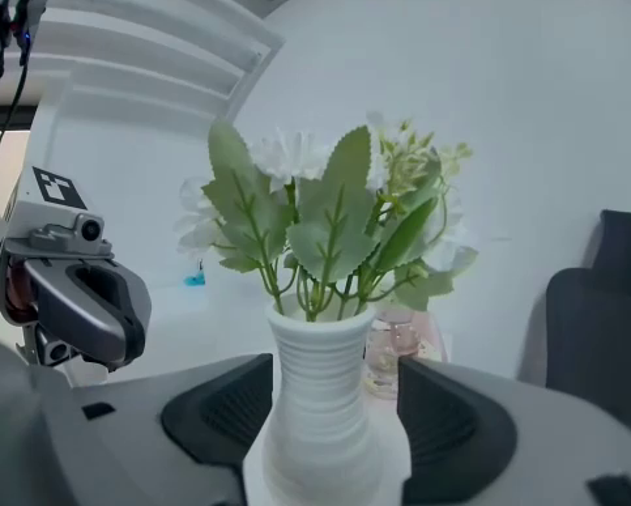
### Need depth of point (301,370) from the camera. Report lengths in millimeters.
87 mm

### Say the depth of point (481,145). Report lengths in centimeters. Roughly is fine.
35 cm

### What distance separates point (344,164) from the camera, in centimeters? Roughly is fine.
9 cm

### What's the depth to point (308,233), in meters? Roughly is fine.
0.10 m

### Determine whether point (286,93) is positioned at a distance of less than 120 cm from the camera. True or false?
true

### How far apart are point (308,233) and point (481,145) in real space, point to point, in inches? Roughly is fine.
21 in

